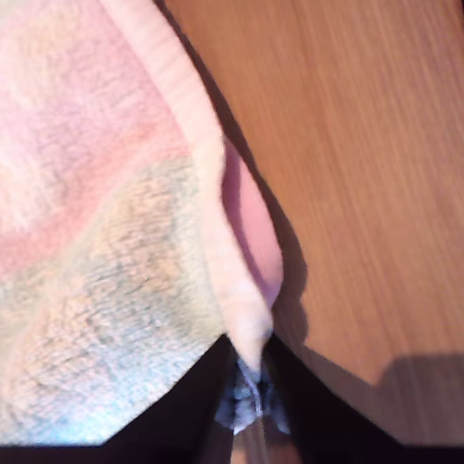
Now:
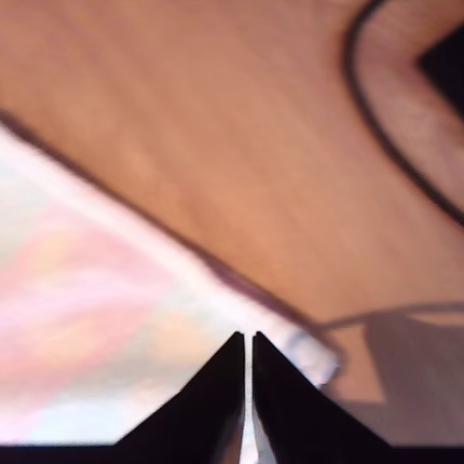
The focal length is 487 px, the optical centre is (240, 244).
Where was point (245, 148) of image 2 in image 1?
[292, 10]
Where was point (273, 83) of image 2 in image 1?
out of view
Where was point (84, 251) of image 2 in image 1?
[25, 69]
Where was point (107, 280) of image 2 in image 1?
[40, 115]
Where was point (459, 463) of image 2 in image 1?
on the gripper
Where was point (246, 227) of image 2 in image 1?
[255, 110]
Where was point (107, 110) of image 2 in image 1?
out of view
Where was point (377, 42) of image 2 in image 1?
out of view
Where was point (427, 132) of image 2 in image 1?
out of view
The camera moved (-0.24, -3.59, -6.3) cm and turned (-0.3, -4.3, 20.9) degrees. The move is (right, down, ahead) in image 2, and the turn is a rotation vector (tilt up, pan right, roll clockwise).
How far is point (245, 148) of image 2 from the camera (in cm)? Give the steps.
Same point in image 1: (292, 10)
Lens distortion: small
Without the rotation = (292, 10) rotated by (0.3, 4.3, -20.9) degrees = (240, -4)
Shift in y = -4 - 148 = -152 px
Pixels from centre = -4 - 244 = -248 px
Depth = (focal length · move down - pixels from centre · move ahead) / shift = (487 · (-3.59) - (-248) · (-6.3)) / (-152) = (-1748.33 - 1562.4) / (-152) = -3310.73 / (-152) = 21.8 cm
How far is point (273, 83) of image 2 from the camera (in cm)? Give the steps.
Same point in image 1: out of view, so can't triangulate
Depth ≈ 22.0 cm
